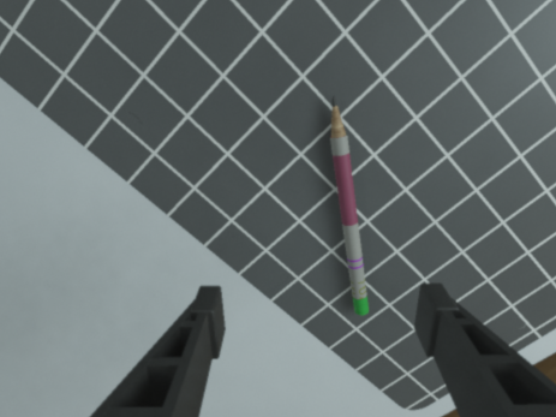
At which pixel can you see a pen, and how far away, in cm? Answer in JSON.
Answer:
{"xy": [348, 210], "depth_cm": 19.5}

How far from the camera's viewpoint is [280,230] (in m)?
0.210

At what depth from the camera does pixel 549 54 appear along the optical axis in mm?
172

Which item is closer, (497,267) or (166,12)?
(166,12)

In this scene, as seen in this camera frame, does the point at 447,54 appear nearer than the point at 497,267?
Yes

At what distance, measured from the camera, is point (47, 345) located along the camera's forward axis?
0.247 m

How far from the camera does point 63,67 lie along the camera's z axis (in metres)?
0.180

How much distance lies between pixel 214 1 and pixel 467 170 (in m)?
0.147

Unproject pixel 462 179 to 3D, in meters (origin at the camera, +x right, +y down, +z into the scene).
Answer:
(0.097, -0.015, 0.196)

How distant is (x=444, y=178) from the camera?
19.6cm

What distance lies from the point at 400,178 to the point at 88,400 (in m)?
0.258

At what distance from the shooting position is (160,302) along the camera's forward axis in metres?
0.231

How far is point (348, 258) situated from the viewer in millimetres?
208

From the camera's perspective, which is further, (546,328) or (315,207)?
(546,328)

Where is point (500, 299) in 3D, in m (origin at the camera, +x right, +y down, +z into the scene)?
(0.135, 0.055, 0.224)

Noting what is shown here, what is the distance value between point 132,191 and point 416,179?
150mm

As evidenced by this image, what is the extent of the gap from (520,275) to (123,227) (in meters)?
0.231

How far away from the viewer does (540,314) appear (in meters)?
0.228
